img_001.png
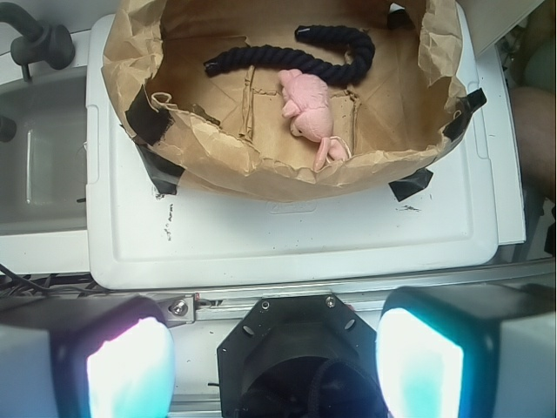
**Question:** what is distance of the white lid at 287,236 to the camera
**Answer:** about 281 millimetres

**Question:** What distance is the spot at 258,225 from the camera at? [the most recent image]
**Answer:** about 282 millimetres

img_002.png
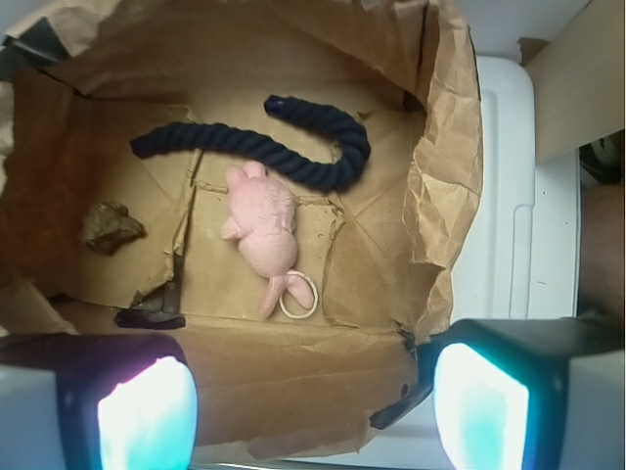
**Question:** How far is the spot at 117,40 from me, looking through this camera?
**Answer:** about 185 millimetres

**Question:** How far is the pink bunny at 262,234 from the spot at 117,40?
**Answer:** about 148 millimetres

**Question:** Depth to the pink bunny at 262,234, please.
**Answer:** about 201 millimetres

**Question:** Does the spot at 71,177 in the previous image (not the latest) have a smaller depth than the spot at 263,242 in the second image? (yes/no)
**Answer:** no

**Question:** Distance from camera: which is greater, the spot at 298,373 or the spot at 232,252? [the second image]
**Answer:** the spot at 232,252

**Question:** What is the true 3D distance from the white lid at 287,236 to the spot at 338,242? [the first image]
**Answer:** about 50 millimetres

